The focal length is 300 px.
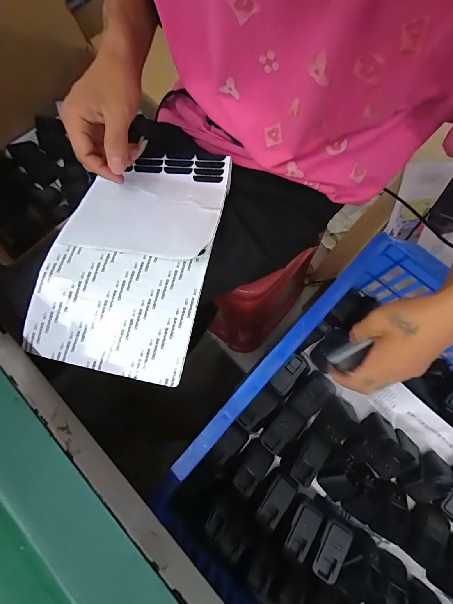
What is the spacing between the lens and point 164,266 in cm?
32.2

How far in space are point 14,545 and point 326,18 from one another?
0.451m

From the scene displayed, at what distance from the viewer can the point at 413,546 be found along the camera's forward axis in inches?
14.77

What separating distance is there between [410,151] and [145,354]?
0.387 metres

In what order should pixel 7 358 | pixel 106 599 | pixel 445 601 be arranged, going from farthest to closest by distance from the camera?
1. pixel 445 601
2. pixel 7 358
3. pixel 106 599

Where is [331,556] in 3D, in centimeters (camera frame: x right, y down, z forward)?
(13.0, 31.6, 37.1)

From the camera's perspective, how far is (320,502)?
0.413m

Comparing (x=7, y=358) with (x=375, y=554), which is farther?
(x=375, y=554)

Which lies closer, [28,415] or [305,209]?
[28,415]

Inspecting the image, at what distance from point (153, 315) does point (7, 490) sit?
7.00 inches

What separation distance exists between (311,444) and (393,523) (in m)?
0.145

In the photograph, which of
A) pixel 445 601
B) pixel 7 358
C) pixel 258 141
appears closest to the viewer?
pixel 7 358

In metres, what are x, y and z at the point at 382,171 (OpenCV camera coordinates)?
(0.192, -0.161, 0.369)

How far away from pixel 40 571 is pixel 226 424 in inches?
7.35

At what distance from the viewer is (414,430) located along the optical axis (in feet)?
1.422

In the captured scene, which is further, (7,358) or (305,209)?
(305,209)

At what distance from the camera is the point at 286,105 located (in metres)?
0.295

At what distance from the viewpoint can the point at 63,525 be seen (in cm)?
24.0

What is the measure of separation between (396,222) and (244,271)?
20.99 inches

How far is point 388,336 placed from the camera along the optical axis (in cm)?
30.2

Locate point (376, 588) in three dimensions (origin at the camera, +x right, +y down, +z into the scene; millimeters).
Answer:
(183, 350, 364)

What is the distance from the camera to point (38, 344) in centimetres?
30.5

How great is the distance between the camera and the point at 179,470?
12.50 inches
